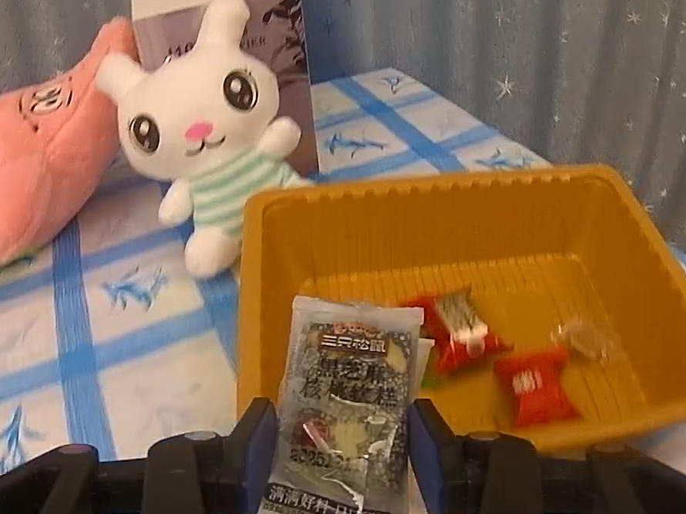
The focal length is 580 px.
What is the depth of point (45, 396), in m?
0.351
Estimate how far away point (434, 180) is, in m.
0.392
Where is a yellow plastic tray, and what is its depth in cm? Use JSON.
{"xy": [551, 245], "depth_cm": 41.8}
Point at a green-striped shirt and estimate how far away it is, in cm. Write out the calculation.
Position in the image: (218, 193)
Edges: (195, 222), (276, 159)
Size in the image = √((276 − 195)² + (222 − 159)²) = 103 px
Physical size ≈ 7.6 cm
Depth = focal length × physical size / size in the image = 580 × 7.6 / 103 = 42.8 cm
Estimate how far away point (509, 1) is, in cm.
67.3
